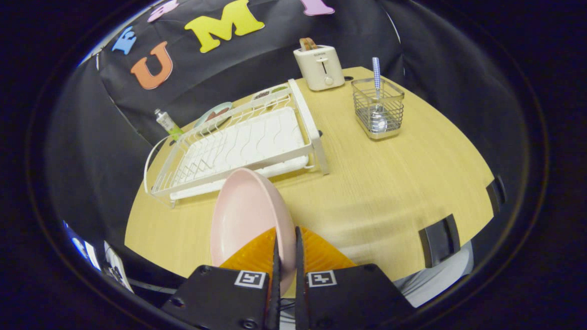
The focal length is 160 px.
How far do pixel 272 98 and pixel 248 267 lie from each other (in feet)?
1.332

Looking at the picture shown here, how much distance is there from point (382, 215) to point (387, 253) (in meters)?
0.063

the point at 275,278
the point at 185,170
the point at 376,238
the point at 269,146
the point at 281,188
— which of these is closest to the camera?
the point at 275,278

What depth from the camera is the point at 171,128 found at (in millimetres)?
549

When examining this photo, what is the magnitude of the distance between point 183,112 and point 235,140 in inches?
25.98

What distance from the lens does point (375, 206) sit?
0.659 ft

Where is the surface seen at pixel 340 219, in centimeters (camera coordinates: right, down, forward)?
(6.5, 8.6, 20.4)

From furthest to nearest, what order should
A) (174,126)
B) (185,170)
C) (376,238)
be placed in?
(174,126) → (185,170) → (376,238)

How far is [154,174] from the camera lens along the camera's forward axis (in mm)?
529

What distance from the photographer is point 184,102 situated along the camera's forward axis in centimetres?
69.8

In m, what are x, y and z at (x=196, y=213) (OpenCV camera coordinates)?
(-0.214, 0.124, 0.298)

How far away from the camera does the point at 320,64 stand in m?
0.389

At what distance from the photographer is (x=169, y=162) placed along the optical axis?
351 mm

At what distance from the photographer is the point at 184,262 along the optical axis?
8.49 inches

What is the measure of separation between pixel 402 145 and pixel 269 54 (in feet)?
2.382

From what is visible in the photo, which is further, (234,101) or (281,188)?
(234,101)

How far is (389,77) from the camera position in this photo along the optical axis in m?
0.679

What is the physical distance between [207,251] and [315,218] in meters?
0.217

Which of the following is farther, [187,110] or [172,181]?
[187,110]

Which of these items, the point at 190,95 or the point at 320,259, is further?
the point at 190,95

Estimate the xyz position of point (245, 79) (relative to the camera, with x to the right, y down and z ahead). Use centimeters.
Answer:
(-23.6, -49.7, 67.8)

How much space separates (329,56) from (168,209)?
0.689 metres

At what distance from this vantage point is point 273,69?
65.7 cm
